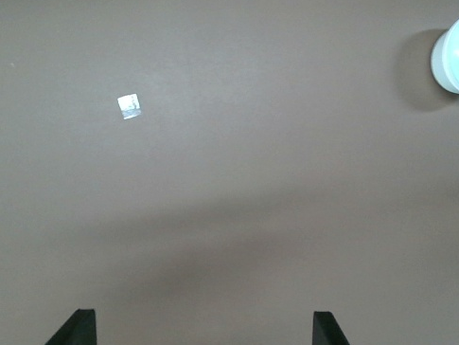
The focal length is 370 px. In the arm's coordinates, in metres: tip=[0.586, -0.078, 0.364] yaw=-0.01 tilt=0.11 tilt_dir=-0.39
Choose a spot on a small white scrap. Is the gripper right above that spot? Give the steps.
Small white scrap: pixel (128, 103)
Going straight down, the gripper lands at: (195, 190)
Offset right in the picture ≈ -0.089 m
Offset up in the picture ≈ 0.124 m
Picture right, in the arm's axes = (cos(yaw), sin(yaw)) = (cos(-0.01), sin(-0.01)) = (1.000, -0.010)
Picture up, in the arm's axes = (-sin(yaw), cos(yaw)) = (0.010, 1.000)
Move = offset right × picture right + offset up × picture up = -0.089 × (1.000, -0.010) + 0.124 × (0.010, 1.000) = (-0.088, 0.125) m
Target = tip + move = (0.586, -0.078) + (-0.088, 0.125) = (0.498, 0.047) m
Length of the move = √((-0.088)² + 0.125²) = 0.153 m
Lined up (within 0.02 m)? 0.153 ≥ 0.02, so no
